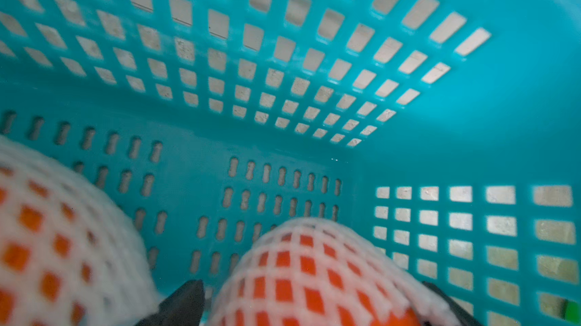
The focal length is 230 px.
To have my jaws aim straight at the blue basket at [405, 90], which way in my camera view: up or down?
To aim directly at the blue basket, the end effector must shift, in its own camera frame, up.
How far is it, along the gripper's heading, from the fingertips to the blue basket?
The forward distance from the fingertips along the tool axis to the blue basket is 31 mm.
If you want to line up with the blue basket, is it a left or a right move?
From the hand's current position, the blue basket is to the right.
